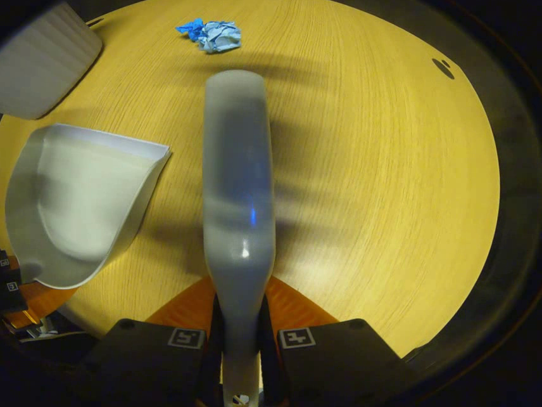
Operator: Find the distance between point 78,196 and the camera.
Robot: 13.9 cm.
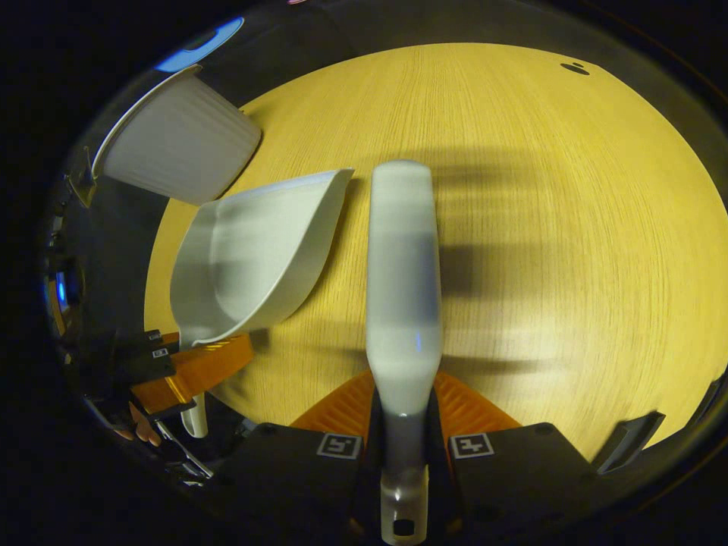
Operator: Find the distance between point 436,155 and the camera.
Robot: 16.8 cm.
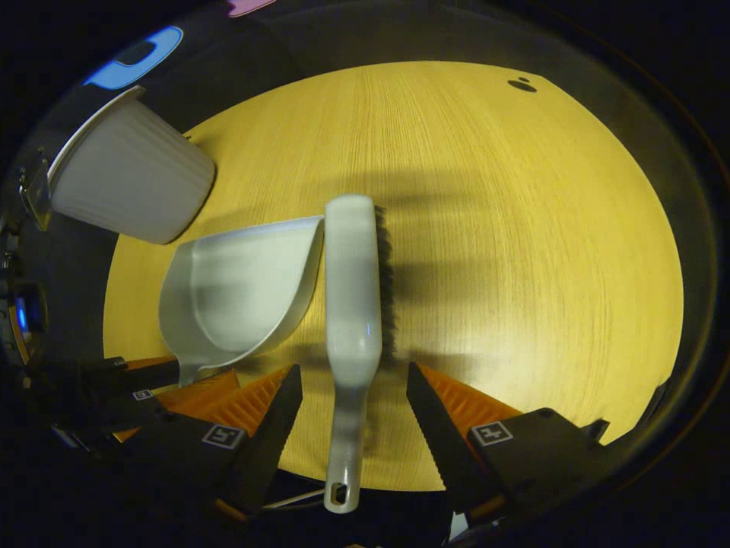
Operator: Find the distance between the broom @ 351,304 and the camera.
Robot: 15.6 cm.
